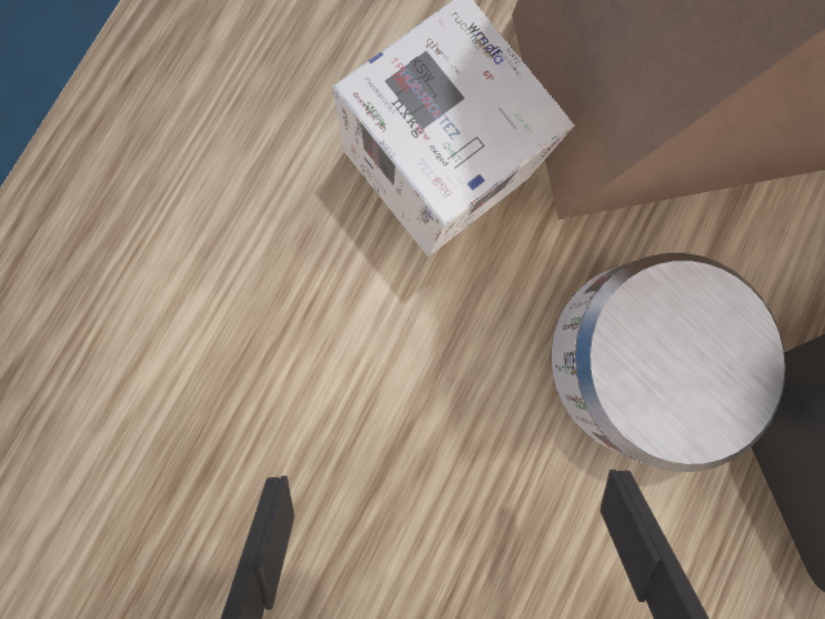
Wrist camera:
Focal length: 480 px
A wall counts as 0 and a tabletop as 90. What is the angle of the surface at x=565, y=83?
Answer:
Approx. 0°.
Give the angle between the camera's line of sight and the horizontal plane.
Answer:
Approx. 84°.
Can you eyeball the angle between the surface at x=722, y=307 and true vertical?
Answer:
Approx. 90°.
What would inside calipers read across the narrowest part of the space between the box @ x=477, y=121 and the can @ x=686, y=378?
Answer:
Approx. 0.053 m.
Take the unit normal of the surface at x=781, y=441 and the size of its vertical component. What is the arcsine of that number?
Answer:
Approx. 0°.
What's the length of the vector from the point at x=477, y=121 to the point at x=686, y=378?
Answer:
Approx. 0.123 m.
